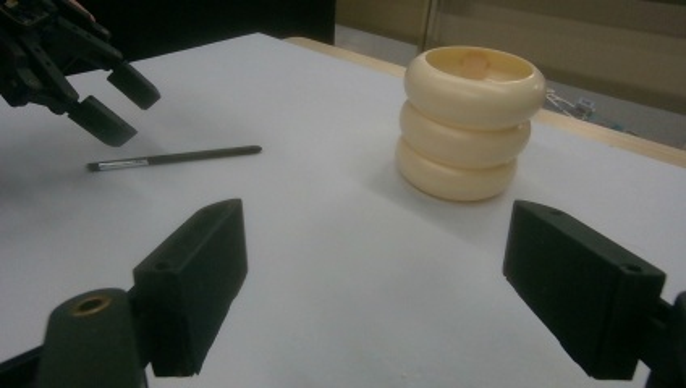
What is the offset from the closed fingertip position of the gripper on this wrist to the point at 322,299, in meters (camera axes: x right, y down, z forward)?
(-0.021, 0.059, 0.104)

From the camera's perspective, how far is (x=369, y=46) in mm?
1810

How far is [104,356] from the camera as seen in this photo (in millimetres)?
48

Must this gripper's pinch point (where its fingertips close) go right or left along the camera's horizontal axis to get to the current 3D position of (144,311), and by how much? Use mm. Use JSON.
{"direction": "left", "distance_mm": 45}

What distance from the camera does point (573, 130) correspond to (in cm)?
43.0

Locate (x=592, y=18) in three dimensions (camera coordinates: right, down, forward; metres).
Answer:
(0.838, -0.587, 1.167)

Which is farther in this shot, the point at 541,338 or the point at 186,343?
the point at 541,338

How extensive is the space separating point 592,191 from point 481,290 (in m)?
0.169

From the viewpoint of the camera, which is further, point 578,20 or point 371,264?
point 578,20

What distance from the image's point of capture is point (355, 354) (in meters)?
0.190

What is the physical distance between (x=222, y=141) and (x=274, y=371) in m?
0.242

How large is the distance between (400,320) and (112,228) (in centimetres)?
21.6

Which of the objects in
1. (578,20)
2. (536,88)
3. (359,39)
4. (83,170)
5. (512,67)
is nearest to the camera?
(536,88)

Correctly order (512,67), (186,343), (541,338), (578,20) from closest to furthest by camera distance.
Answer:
(186,343), (541,338), (512,67), (578,20)

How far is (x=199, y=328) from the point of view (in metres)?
0.071

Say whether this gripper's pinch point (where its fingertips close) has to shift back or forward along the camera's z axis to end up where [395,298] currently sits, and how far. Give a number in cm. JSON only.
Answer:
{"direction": "forward", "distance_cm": 10.6}

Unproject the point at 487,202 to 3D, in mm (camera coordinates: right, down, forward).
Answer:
(121, 7, 292)

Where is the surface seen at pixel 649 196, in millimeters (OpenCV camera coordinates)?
(269, 2, 305)

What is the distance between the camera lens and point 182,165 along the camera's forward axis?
1.053ft

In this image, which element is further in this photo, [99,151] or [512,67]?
[99,151]

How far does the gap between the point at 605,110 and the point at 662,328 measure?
7.043 ft

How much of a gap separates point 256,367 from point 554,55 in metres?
1.514

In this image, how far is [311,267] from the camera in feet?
0.773

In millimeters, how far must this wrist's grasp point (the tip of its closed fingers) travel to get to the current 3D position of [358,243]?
144

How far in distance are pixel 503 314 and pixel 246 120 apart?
1.026ft

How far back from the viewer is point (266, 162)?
32.9 cm

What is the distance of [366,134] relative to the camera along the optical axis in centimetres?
37.3
